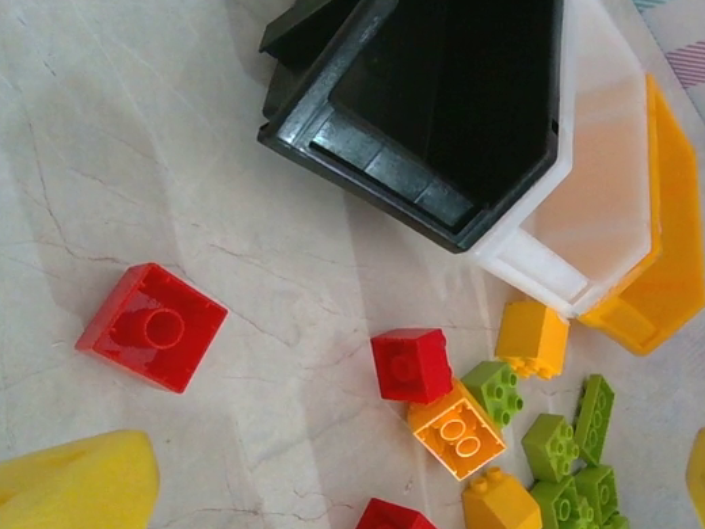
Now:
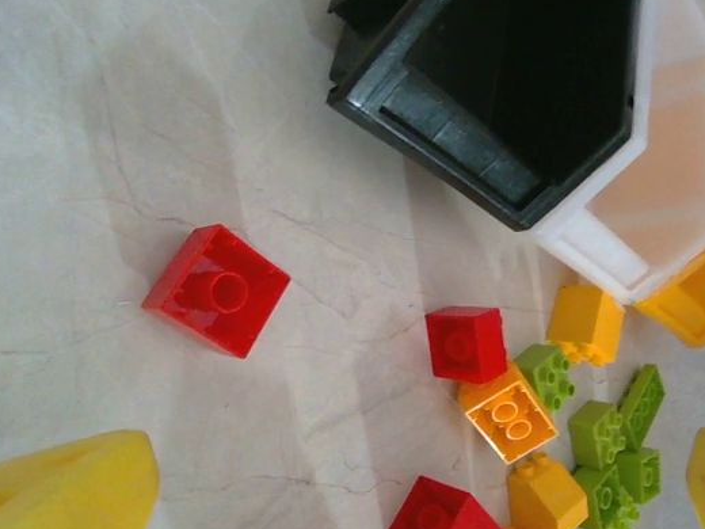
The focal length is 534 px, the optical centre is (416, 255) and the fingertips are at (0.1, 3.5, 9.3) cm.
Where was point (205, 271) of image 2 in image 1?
[139, 309]
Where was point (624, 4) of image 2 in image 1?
[545, 36]
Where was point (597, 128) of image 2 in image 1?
[524, 153]
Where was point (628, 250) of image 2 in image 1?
[566, 265]
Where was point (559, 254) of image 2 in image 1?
[499, 273]
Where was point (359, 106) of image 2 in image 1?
[290, 142]
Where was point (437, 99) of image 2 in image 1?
[365, 132]
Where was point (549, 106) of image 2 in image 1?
[481, 133]
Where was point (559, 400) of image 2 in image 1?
[508, 415]
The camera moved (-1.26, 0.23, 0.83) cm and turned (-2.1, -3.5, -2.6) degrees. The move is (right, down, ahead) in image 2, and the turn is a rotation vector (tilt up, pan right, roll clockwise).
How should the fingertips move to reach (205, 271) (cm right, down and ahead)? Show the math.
Match in image 1: (139, 309)
Lens distortion: small
Without the rotation = (139, 309) rotated by (2.1, 3.5, 2.6) degrees = (178, 277)
Shift in x = 178 - 205 = -27 px
Pixels from centre = 178 - 416 = -238 px
Depth = (focal length × move right - pixels from centre × move ahead) / shift = (534 × (-1.26) - (-238) × 0.83) / (-27) = (-672.84 - (-197.54)) / (-27) = -475.3 / (-27) = 17.6 cm
Right of the camera = (x - centre x) × depth / focal length = (205 - 416) × 17.6 / 534 = -7.0 cm
Down from the camera = (y - centre y) × depth / focal length = (271 - 255) × 17.6 / 534 = 0.5 cm
Offset = (right, down, depth) - fingertips = (-7.0, 0.5, 17.6) - (0.1, 3.5, 9.3) = (-7.1, -3.0, 8.3) cm
Between the fingers? no
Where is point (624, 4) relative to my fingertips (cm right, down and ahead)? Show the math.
Match in image 1: (545, 36)
Lens distortion: small
Without the rotation = (545, 36) rotated by (2.1, 3.5, 2.6) degrees = (593, 16)
Shift in x = 593 - 624 = -31 px
Pixels from centre = 593 - 416 = 177 px
Depth = (focal length × move right - pixels from centre × move ahead) / shift = (534 × (-1.26) - 177 × 0.83) / (-31) = (-672.84 - 146.91) / (-31) = -819.75 / (-31) = 26.4 cm
Right of the camera ≈ 10.4 cm
Down from the camera ≈ -12.6 cm
Offset = (right, down, depth) - fingertips = (10.4, -12.6, 26.4) - (0.1, 3.5, 9.3) = (10.3, -16.1, 17.1) cm
Between the fingers? no
